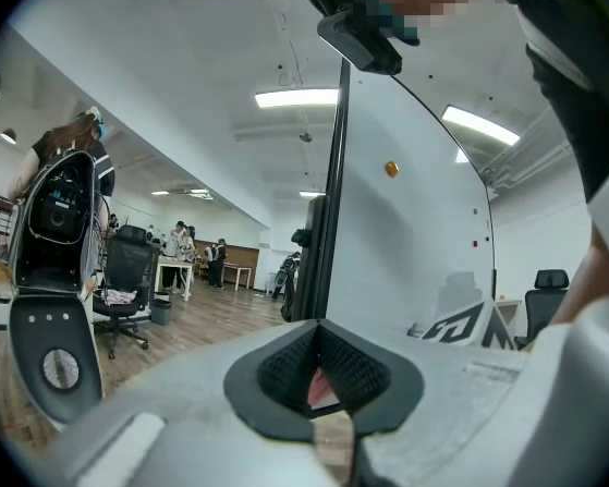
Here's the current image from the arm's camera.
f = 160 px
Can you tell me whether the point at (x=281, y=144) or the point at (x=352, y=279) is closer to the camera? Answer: point at (x=352, y=279)
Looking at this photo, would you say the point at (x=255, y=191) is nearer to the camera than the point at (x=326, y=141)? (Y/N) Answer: N.
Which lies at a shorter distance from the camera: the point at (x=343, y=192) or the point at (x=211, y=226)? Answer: point at (x=343, y=192)
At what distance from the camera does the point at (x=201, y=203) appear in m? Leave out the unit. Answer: 4.9
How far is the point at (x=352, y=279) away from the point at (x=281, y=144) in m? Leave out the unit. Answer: 3.5
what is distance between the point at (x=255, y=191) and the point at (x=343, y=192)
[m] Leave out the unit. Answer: 4.3
